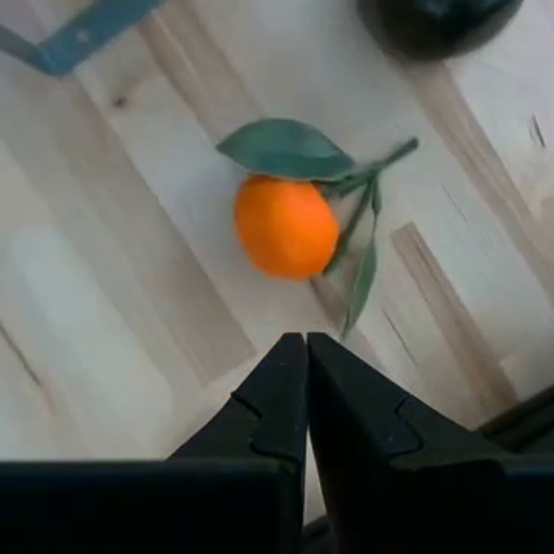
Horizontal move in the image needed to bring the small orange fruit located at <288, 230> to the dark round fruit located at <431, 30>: right.
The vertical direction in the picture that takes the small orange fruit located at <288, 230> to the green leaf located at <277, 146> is up.
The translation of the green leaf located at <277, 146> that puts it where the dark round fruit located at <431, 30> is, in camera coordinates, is 2.1 in to the right, 1.5 in up and 0.5 in back.
